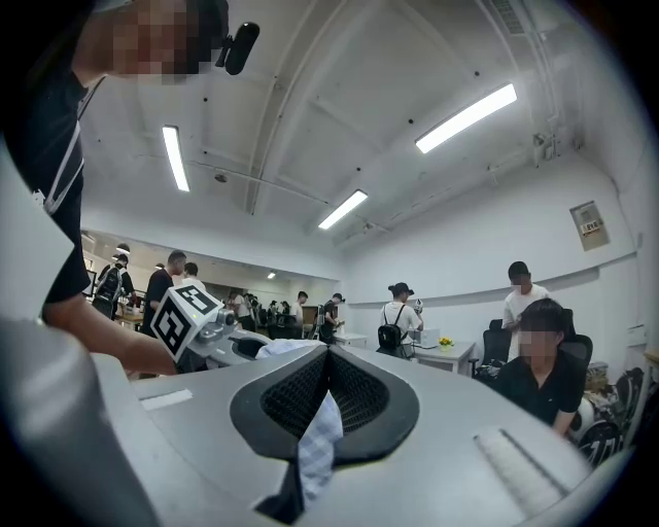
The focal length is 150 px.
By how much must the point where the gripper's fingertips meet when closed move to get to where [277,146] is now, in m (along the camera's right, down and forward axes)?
(-0.730, -1.725, 1.723)

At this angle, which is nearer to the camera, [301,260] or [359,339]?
[359,339]

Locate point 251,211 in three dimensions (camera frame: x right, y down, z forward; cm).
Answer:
(-182.9, -125.1, 332.7)

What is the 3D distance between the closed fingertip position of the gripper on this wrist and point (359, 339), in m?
2.923

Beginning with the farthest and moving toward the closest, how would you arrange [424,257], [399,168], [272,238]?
[272,238] → [424,257] → [399,168]

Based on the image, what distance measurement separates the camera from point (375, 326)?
132.70 inches

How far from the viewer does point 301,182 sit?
8.695ft

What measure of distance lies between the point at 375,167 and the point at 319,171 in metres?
0.916

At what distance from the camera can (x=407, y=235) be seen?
116.07 inches

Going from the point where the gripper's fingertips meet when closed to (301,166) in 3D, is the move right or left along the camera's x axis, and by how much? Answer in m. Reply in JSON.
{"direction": "left", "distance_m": 0.464}

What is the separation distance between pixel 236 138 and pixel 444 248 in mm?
3774

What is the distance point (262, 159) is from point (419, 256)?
10.663 feet

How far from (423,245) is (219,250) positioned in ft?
13.605

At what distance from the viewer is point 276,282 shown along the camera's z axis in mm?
6009

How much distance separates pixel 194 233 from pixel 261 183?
1.885m

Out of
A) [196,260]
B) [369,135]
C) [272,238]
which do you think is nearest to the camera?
[369,135]

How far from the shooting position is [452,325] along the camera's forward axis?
6.323 feet

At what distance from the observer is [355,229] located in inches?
149.47

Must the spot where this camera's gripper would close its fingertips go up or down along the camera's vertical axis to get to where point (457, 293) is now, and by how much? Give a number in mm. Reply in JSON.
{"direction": "down", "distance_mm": 391}

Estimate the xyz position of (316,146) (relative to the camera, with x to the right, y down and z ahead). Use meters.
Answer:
(-0.190, -1.722, 1.944)

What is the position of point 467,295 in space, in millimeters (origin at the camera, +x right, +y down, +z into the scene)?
(2029, 459, 1816)

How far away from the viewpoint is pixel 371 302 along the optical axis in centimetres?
354.2

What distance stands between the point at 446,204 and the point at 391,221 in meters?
1.136

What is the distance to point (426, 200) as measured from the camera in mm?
2167

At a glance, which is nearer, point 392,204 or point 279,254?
point 392,204

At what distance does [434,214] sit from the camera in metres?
2.447

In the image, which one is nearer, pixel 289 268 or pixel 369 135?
pixel 369 135
